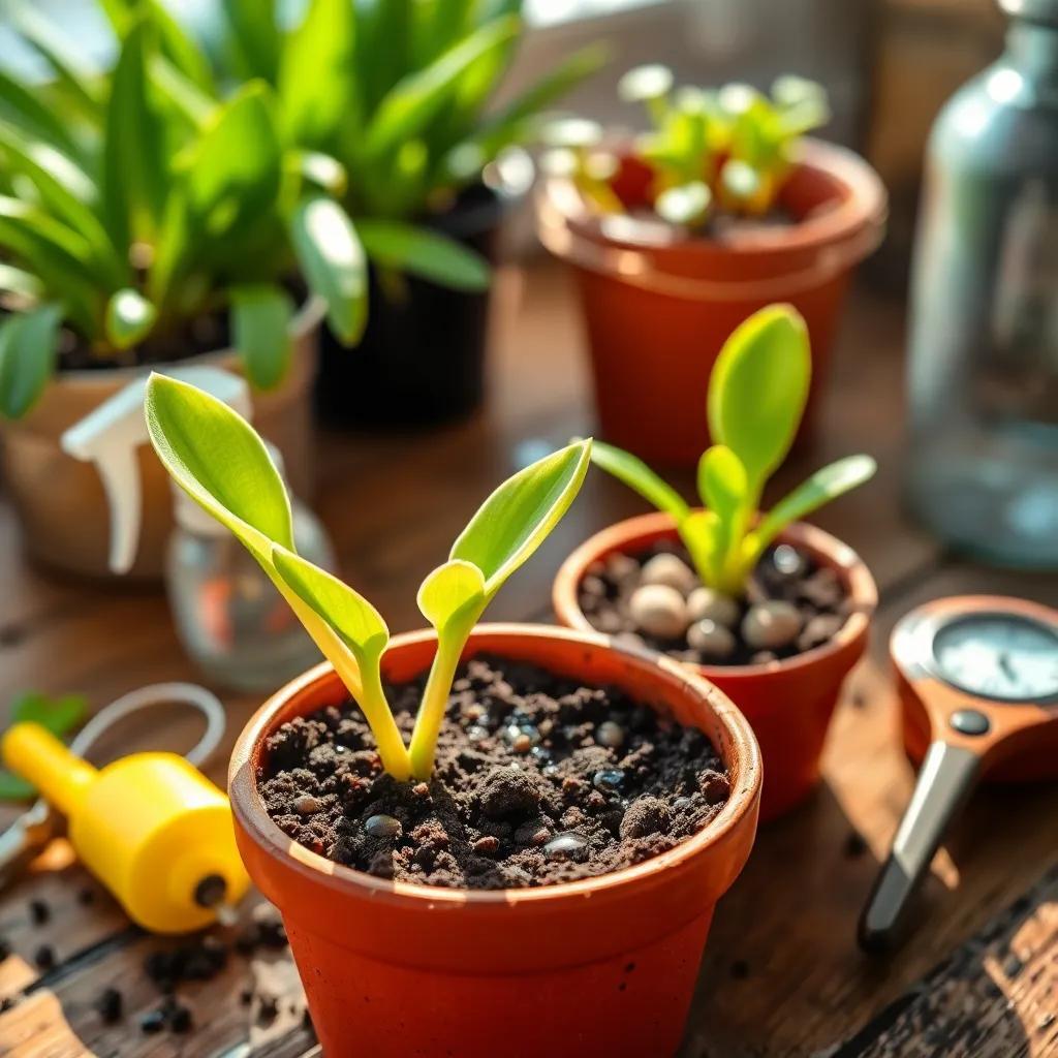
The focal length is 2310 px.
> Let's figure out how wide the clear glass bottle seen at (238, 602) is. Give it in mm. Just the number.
60
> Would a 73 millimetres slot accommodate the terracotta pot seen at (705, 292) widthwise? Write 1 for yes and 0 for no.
0
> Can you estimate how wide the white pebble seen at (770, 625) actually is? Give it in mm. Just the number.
16
